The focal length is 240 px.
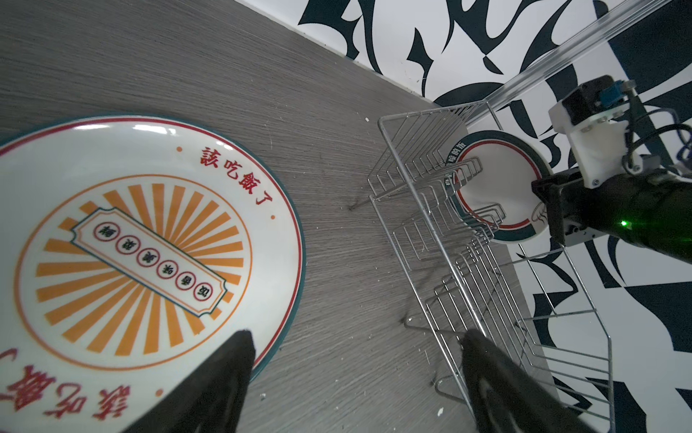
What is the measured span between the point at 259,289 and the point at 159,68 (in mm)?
209

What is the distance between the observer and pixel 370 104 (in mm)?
411

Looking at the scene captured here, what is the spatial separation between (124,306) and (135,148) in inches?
4.13

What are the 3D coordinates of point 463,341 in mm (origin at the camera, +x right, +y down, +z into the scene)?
(43, 50, 95)

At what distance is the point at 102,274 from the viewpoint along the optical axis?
15.6 centimetres

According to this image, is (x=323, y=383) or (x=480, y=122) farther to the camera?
(x=480, y=122)

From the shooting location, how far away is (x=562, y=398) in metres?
0.546

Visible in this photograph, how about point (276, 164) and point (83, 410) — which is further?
point (276, 164)

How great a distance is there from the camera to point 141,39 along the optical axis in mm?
218

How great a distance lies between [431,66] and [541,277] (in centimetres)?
53.1

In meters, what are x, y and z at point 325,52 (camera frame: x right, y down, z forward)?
(-0.046, -0.228, 0.381)

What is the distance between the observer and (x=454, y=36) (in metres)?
0.469

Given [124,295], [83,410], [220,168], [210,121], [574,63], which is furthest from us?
[574,63]

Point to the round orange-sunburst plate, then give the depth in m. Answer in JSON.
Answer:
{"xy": [131, 244], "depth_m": 0.169}

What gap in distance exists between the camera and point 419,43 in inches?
18.30

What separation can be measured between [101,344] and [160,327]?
2.8 cm

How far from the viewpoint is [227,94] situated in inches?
10.02

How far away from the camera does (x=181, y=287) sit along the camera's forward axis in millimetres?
178
